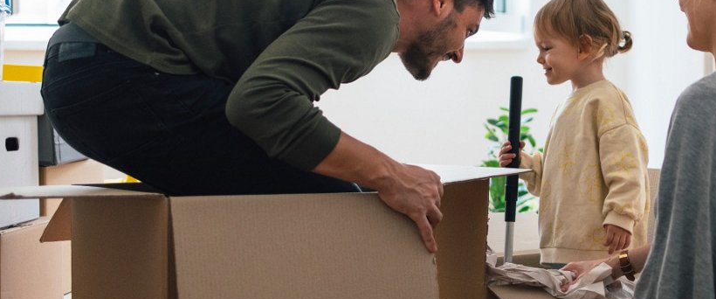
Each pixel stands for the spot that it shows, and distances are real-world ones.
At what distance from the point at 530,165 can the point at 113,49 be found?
3.95 feet

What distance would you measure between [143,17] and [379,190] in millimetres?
469

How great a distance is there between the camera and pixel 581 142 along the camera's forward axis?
76.5 inches

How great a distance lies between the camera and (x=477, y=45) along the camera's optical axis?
139 inches

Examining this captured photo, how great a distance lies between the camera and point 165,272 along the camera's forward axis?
1.11m

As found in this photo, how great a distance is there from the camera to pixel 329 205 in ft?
3.84

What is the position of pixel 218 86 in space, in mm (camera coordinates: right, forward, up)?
(-218, 1353, 100)

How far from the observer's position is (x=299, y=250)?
3.75ft

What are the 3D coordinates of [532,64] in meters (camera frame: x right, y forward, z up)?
(0.74, 3.58, 0.36)

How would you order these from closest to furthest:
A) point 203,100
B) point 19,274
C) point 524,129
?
1. point 203,100
2. point 19,274
3. point 524,129

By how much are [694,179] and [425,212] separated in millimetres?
372

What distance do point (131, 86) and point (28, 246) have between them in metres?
0.59

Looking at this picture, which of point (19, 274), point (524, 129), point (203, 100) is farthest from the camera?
point (524, 129)

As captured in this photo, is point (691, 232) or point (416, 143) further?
point (416, 143)

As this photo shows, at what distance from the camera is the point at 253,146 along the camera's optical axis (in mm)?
1340

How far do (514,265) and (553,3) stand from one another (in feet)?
2.84

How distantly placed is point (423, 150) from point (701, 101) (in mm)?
2422

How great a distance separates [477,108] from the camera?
3.57 meters

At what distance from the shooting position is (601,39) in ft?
6.72

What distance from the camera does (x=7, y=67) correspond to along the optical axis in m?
2.19

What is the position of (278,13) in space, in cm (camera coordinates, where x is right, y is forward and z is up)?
(-13, 136, 22)

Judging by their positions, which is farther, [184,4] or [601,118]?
[601,118]

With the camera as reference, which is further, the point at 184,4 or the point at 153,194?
the point at 184,4
